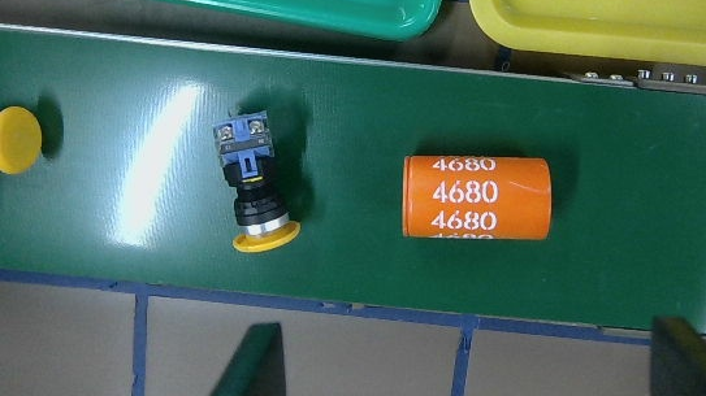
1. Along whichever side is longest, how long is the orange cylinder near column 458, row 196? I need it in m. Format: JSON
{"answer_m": 0.080}
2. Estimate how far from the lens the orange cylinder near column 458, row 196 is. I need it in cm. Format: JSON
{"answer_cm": 32.5}
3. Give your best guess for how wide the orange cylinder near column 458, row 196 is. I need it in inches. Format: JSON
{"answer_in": 1.7}
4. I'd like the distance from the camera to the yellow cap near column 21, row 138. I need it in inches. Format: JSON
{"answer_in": 13.6}
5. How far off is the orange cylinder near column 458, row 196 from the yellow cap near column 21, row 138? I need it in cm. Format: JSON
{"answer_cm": 25.4}
